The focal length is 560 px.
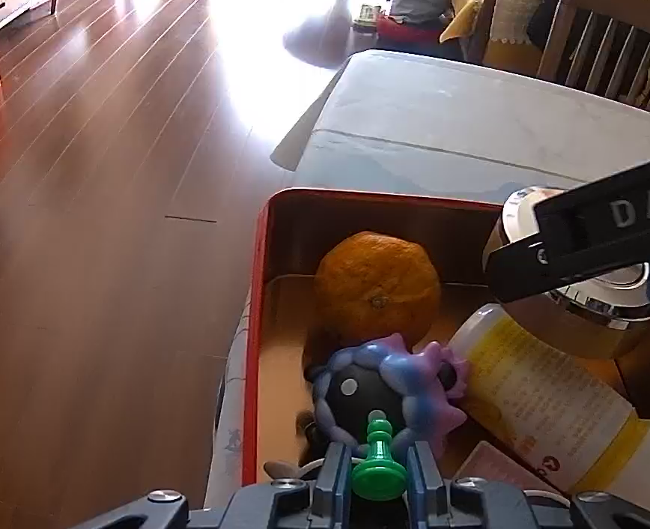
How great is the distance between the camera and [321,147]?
38.3cm

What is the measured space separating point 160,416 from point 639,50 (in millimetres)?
1311

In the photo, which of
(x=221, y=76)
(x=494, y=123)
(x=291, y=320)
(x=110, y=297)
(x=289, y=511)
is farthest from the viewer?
(x=221, y=76)

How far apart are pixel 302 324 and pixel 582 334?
0.127m

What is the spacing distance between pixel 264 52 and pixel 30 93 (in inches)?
38.75

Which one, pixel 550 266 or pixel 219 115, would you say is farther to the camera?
pixel 219 115

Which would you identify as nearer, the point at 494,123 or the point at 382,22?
the point at 494,123

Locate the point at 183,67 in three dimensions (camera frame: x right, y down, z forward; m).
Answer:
(-0.566, -0.784, 2.092)

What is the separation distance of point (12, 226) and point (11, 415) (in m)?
0.600

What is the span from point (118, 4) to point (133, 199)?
179.9 cm

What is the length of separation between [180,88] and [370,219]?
191.0 cm

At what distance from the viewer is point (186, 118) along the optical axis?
5.956 ft

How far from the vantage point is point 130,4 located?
2.663m

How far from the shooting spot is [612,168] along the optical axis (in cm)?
42.7

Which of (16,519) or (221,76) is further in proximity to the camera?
(221,76)

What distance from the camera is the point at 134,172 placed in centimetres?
156.2

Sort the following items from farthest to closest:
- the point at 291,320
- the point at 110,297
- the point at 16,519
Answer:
the point at 110,297 > the point at 16,519 > the point at 291,320

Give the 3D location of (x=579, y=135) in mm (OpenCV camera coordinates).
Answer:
(223, -120, 457)

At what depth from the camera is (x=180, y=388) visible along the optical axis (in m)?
1.066

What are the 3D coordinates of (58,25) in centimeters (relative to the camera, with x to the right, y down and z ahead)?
(-133.8, -121.0, 240.0)

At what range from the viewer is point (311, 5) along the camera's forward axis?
2.803 meters

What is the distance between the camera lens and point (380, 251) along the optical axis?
223mm

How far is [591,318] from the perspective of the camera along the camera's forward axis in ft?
0.544
